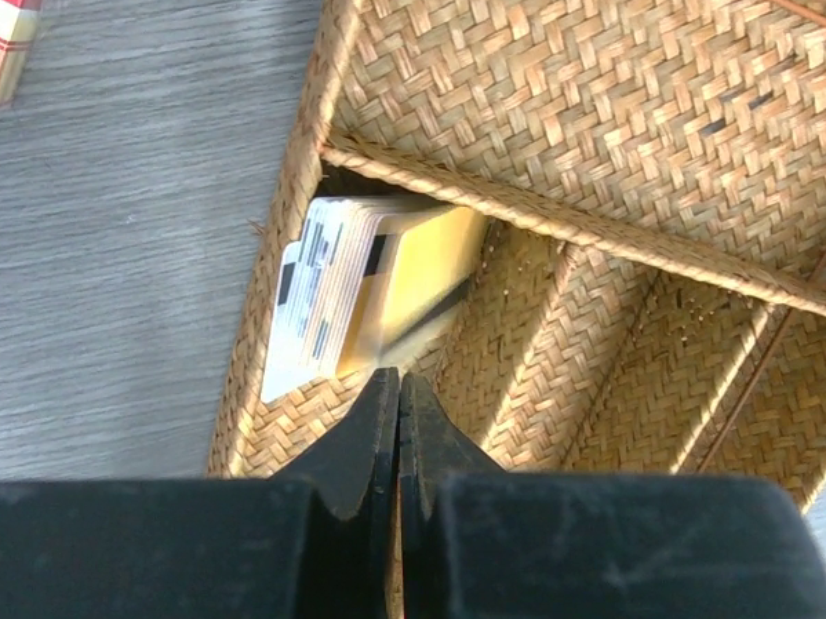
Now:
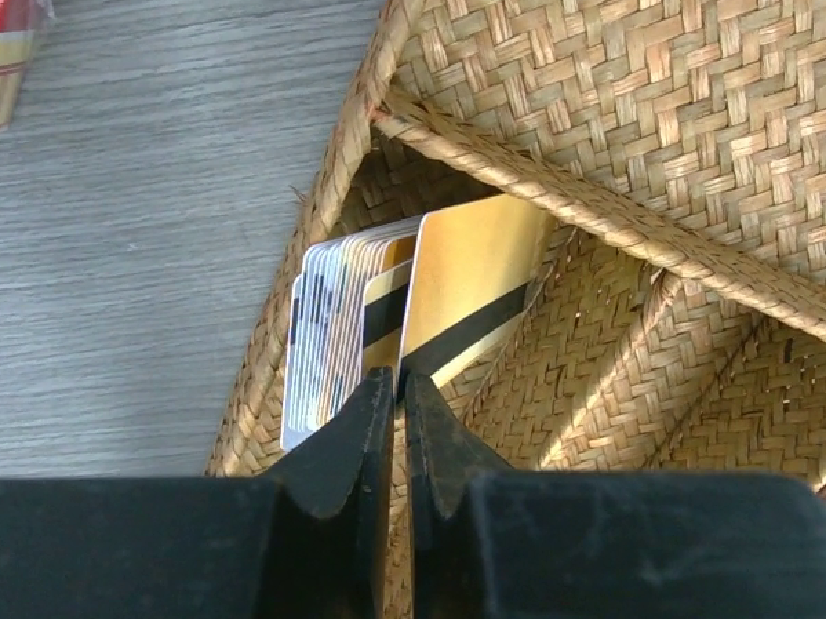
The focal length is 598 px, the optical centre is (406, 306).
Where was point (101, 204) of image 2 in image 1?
[100, 179]
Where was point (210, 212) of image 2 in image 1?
[206, 182]
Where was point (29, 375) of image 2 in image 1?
[21, 358]
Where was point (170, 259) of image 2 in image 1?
[167, 230]
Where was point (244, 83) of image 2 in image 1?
[239, 60]
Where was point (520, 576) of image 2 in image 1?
on the gripper
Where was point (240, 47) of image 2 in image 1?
[235, 28]
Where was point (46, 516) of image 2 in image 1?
on the gripper
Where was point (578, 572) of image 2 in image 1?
on the gripper
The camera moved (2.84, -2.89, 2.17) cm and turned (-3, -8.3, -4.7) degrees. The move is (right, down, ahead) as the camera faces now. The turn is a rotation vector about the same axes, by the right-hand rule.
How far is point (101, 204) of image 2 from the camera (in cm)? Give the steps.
In image 1: (100, 179)
Lens distortion: small
Without the rotation = (100, 179) rotated by (3, 8.3, 4.7) degrees = (211, 134)
Disparity in x = 211 − 101 = 110 px
Pixels from centre = 211 − 406 = -195 px
Depth = (focal length × move right − pixels from centre × move ahead) / disparity = (598 × 2.84 − (-195) × 2.17) / 110 = (1698.32 − (-423.15)) / 110 = 2121.47 / 110 = 19.3 cm
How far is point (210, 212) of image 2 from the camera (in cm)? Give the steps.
In image 1: (206, 182)
Lens distortion: small
Without the rotation = (206, 182) rotated by (3, 8.3, 4.7) degrees = (308, 142)
Disparity in x = 308 − 210 = 98 px
Pixels from centre = 308 − 406 = -98 px
Depth = (focal length × move right − pixels from centre × move ahead) / disparity = (598 × 2.84 − (-98) × 2.17) / 98 = (1698.32 − (-212.66)) / 98 = 1910.98 / 98 = 19.5 cm
